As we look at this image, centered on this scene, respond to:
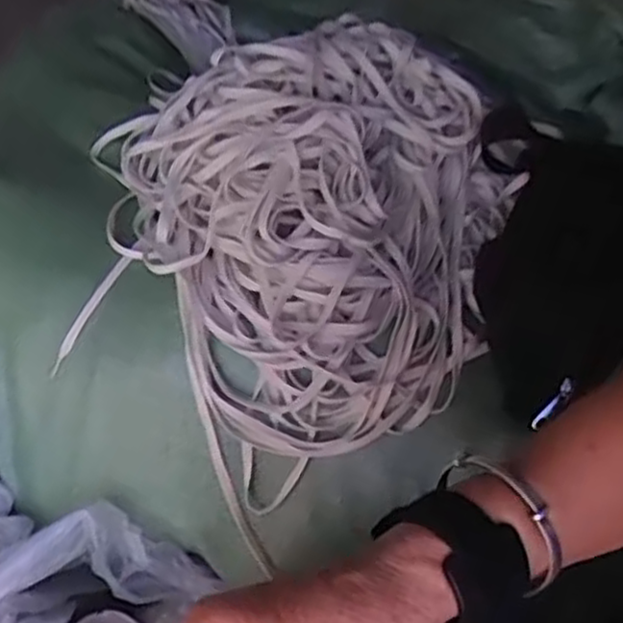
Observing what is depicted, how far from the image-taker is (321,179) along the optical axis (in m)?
0.57

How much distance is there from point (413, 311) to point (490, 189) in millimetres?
160

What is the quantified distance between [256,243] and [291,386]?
0.11 metres

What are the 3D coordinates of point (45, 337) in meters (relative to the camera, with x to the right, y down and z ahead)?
(-0.215, 0.022, 0.618)

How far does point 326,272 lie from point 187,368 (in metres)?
0.13

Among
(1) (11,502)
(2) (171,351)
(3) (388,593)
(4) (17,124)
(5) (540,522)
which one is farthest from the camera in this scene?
(4) (17,124)

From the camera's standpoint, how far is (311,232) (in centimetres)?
55.1

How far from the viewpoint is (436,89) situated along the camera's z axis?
2.136 feet

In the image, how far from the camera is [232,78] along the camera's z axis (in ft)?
2.04

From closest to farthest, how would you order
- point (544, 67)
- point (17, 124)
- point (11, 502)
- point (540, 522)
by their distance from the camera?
point (540, 522) < point (11, 502) < point (17, 124) < point (544, 67)

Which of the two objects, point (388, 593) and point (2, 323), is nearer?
point (388, 593)

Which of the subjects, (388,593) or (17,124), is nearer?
(388,593)

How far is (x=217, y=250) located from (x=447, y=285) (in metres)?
0.18

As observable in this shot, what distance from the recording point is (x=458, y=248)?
629 millimetres

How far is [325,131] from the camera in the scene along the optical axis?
576 mm

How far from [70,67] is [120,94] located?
0.07 m

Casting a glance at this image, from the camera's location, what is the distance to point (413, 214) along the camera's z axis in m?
0.61

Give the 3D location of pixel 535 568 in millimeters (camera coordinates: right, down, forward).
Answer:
(91, 105, 302)

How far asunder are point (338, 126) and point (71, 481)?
0.36 metres

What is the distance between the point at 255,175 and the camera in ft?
1.93

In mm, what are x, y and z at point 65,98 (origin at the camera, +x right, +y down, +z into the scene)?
(-252, -218, 798)

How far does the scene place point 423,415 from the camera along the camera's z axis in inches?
22.66

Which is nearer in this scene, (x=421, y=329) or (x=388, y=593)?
(x=388, y=593)
